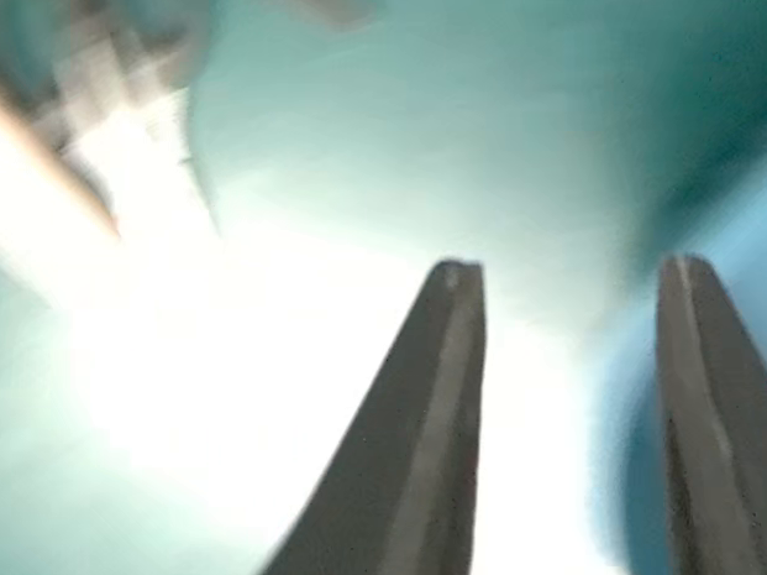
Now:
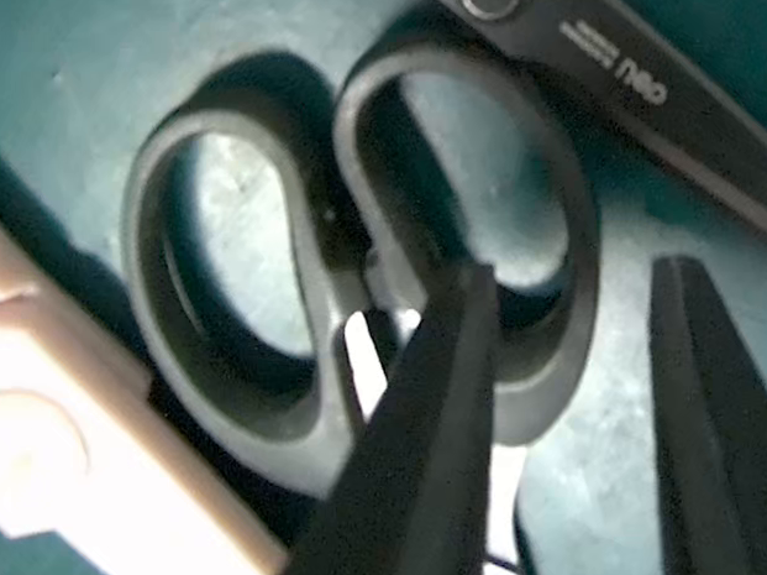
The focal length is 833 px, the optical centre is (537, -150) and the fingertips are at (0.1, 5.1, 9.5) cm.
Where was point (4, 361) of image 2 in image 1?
out of view
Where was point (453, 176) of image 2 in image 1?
out of view
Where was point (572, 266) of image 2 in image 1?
[190, 5]
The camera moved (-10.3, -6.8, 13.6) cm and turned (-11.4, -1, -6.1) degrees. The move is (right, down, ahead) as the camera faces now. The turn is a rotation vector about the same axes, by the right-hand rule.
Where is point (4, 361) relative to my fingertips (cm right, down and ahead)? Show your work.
Same point in image 1: out of view, so can't triangulate
Depth by eye ≈ 11.6 cm
Right of the camera ≈ -7.5 cm
Down from the camera ≈ 6.7 cm
From the fingertips = (right, down, depth) − fingertips = (-7.5, 6.7, 11.6) − (0.1, 5.1, 9.5) = (-7.6, 1.6, 2.1) cm
Between the fingers? no
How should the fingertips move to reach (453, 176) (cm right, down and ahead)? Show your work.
Same point in image 1: out of view, so can't triangulate
Depth by eye ≈ 11.2 cm
Right of the camera ≈ -1.1 cm
Down from the camera ≈ 4.1 cm
From the fingertips = (right, down, depth) − fingertips = (-1.1, 4.1, 11.2) − (0.1, 5.1, 9.5) = (-1.2, -1.0, 1.7) cm
Between the fingers? no
